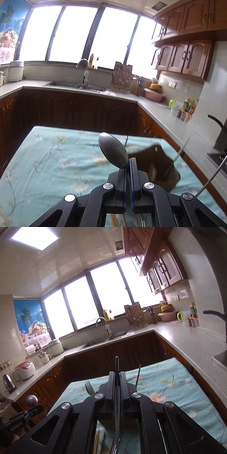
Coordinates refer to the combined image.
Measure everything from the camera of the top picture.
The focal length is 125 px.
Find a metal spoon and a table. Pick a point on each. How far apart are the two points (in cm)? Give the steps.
Metal spoon: pixel (113, 150), depth ≈ 10.0 cm
Table: pixel (49, 163), depth ≈ 39.7 cm
Offset in the image plane ≈ 30.4 cm
Depth offset = 39.7 − 10.0 = 29.7 cm
Straight-line distance = √(offset in the image plane² + depth offset²) = √(30.4² + 29.7²) = 42.5 cm
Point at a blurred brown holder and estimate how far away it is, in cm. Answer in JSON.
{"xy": [158, 163], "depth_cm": 36.1}
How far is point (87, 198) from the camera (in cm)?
7.1
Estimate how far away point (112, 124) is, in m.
1.615
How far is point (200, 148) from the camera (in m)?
0.725
